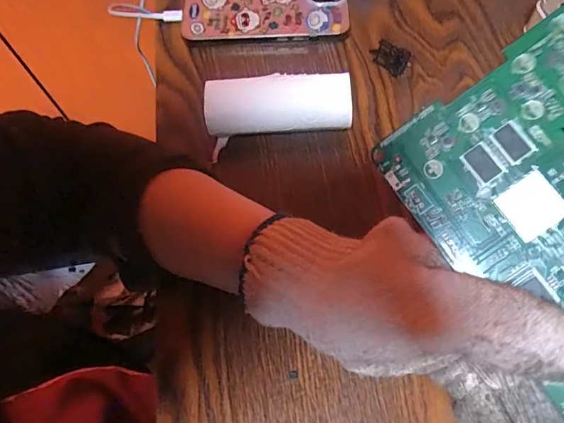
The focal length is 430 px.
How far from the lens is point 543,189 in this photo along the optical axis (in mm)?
149

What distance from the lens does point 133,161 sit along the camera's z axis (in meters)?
0.301

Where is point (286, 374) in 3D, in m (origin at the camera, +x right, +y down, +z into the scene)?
(0.004, 0.097, 0.257)

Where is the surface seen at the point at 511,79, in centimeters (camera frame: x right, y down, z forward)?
(8.5, -4.9, 15.4)

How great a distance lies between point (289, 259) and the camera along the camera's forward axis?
18.8cm

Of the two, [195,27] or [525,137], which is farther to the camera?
[195,27]

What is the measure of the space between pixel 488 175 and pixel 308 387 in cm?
16.4

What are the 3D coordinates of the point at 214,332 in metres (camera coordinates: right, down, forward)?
(-0.040, 0.074, 0.269)

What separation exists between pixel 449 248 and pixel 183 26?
1.060 feet

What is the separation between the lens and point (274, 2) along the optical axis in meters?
0.379

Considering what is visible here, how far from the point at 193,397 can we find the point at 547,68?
242 mm

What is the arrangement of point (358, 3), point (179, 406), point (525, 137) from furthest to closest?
point (358, 3)
point (179, 406)
point (525, 137)

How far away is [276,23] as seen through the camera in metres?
0.373

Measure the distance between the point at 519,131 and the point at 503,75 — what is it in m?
0.022

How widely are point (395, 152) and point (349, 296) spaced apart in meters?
0.058

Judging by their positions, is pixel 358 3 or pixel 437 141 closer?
pixel 437 141

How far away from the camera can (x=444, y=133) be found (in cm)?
15.9

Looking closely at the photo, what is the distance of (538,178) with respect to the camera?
150 millimetres

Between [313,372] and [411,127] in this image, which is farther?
[313,372]

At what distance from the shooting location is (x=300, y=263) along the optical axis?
0.185 m

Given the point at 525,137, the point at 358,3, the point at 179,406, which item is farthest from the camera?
the point at 358,3

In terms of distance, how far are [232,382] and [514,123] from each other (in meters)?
0.205

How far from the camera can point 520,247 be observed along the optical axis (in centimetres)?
15.0
